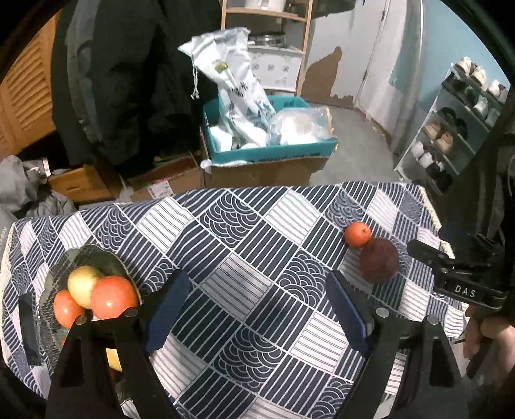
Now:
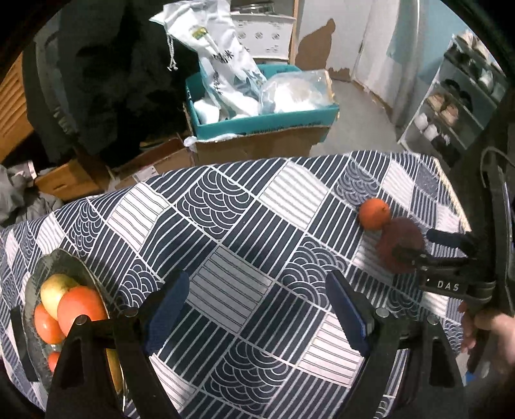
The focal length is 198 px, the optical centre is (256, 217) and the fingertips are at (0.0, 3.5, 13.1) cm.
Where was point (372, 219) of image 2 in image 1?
[355, 239]
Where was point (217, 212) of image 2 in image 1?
[231, 226]
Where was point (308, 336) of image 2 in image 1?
[298, 329]
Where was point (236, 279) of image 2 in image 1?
[244, 279]
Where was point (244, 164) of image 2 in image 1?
[254, 190]
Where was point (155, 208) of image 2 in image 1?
[181, 219]
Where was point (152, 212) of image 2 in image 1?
[178, 222]
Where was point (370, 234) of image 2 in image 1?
[354, 251]
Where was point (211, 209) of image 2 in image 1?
[227, 224]
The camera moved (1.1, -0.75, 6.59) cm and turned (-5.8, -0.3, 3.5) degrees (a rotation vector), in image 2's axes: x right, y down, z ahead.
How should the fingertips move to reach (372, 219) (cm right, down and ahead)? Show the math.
Same point in image 1: (355, 239)
Lens distortion: too large to triangulate
Depth by eye ≈ 22.6 cm
Right of the camera ≈ 15.2 cm
Down from the camera ≈ 0.3 cm
From the fingertips = (right, down, depth) - fingertips = (15.2, 0.3, 22.6) - (0.0, 3.5, 13.1) = (15.2, -3.2, 9.5) cm
If I closed now, would that point be between the fingertips? no
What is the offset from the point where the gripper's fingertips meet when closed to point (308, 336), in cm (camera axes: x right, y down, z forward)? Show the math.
Same point in image 1: (298, 329)
Lens distortion: too large to triangulate
Depth by eye ≈ 18.5 cm
Right of the camera ≈ 5.8 cm
Down from the camera ≈ 13.2 cm
From the fingertips = (right, down, depth) - fingertips = (5.8, 13.2, 18.5) - (0.0, 3.5, 13.1) = (5.8, 9.7, 5.4) cm
If I closed now, would that point be between the fingertips? no
